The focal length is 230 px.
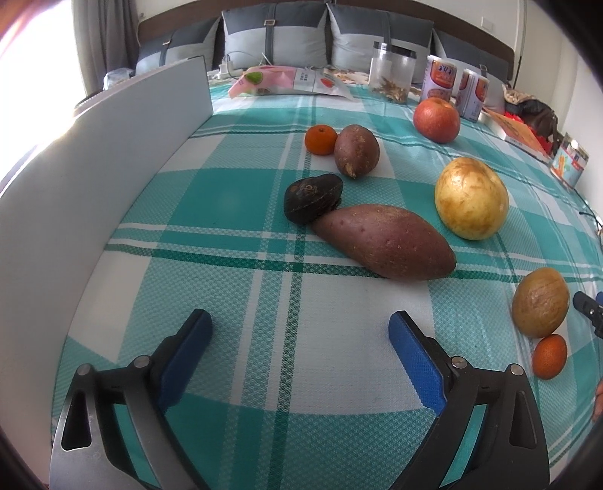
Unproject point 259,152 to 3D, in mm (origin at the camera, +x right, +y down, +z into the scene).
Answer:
(-38, -95, 213)

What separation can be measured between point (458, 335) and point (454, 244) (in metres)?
0.070

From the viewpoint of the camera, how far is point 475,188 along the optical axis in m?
0.115

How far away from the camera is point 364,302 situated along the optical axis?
12.0 cm

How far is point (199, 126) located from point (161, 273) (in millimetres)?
236

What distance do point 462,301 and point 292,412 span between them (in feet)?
0.382

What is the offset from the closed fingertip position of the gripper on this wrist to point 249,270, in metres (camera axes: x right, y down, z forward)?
(-0.028, -0.023, 0.003)

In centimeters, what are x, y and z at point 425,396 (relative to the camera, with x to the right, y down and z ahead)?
(4.7, 5.5, 6.5)

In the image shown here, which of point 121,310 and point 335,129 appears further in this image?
point 335,129

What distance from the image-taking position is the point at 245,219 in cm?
15.7

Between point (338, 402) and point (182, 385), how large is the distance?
0.224 ft

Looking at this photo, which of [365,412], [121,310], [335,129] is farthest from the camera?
[335,129]

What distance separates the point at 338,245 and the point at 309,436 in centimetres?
10.2

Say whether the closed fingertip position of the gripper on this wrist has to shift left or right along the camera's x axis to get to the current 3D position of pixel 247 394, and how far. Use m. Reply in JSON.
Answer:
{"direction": "left", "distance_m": 0.024}

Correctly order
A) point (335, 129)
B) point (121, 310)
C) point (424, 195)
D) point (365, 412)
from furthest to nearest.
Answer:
1. point (335, 129)
2. point (424, 195)
3. point (121, 310)
4. point (365, 412)

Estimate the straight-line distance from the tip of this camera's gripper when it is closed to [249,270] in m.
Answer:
0.036

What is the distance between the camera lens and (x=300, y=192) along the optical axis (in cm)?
13.8

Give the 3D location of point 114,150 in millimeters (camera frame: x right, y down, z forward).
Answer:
(-152, -81, 133)

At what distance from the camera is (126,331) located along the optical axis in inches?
4.13

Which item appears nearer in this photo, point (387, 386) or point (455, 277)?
point (387, 386)

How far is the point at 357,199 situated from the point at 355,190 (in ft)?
0.036

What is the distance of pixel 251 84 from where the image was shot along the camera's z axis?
31.9cm

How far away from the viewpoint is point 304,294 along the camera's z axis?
4.89 inches

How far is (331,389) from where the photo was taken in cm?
9.3

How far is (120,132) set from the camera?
0.134m

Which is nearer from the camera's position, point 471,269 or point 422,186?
point 471,269

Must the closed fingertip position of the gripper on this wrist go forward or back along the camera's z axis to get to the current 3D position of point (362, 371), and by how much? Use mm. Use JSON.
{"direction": "back", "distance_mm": 32}
